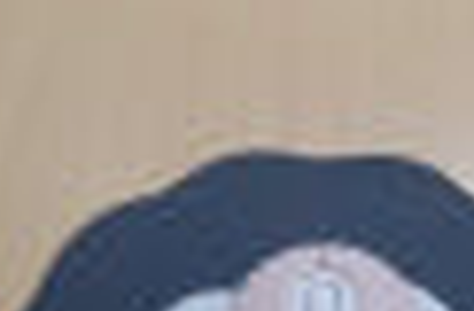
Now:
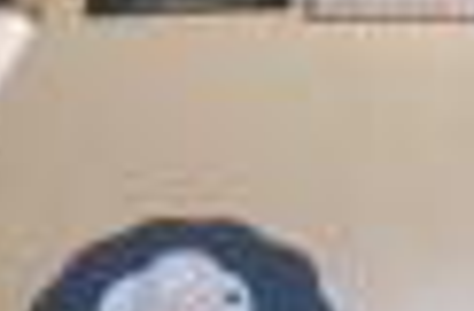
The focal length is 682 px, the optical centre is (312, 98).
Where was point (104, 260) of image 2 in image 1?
[141, 260]
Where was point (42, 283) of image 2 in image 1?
[6, 307]
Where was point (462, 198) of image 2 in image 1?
out of view
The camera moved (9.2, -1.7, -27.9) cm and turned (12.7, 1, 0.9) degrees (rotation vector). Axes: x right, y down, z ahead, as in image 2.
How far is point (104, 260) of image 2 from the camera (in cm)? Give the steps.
In image 1: (141, 260)
Lens distortion: too large to triangulate
Depth ≈ 49.1 cm
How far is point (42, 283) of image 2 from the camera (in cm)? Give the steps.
In image 1: (6, 307)
Lens distortion: too large to triangulate
Depth ≈ 47.4 cm
